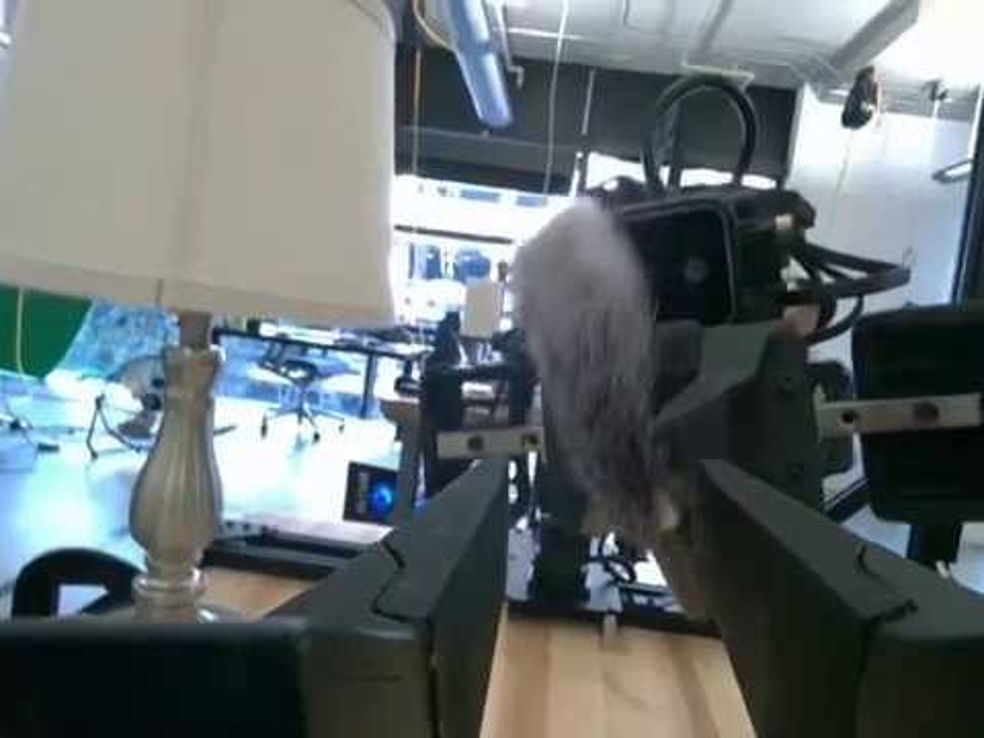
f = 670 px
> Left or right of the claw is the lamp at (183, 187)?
left
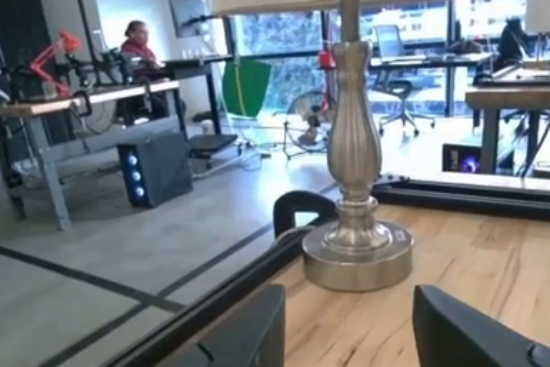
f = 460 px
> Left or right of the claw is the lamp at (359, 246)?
right
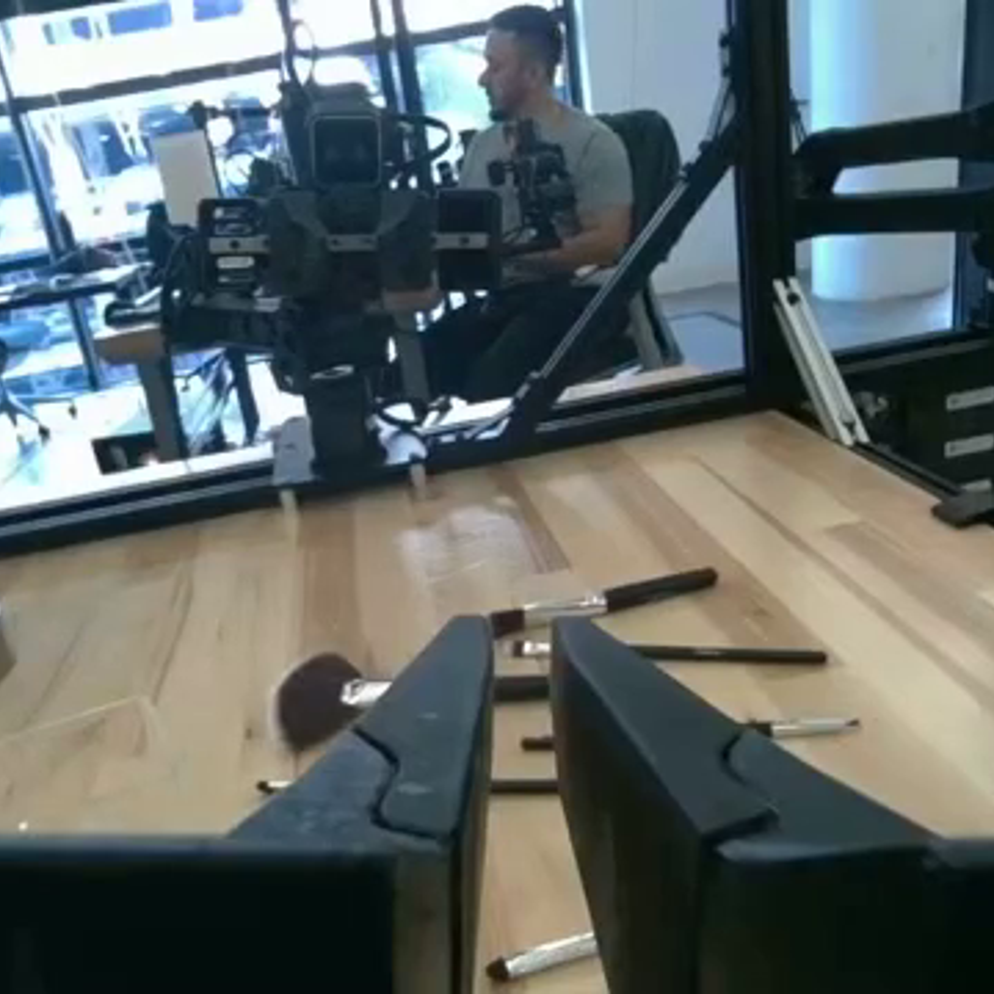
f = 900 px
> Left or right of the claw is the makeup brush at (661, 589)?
right
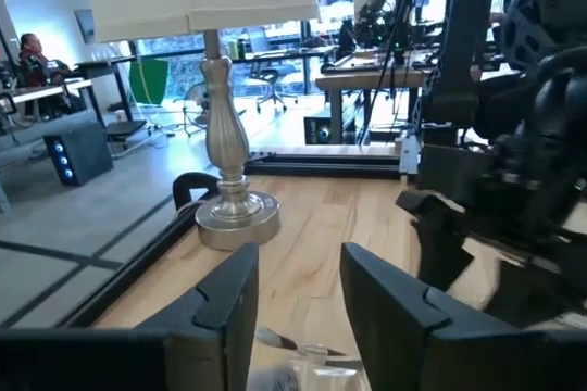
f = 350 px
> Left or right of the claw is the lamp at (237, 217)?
left
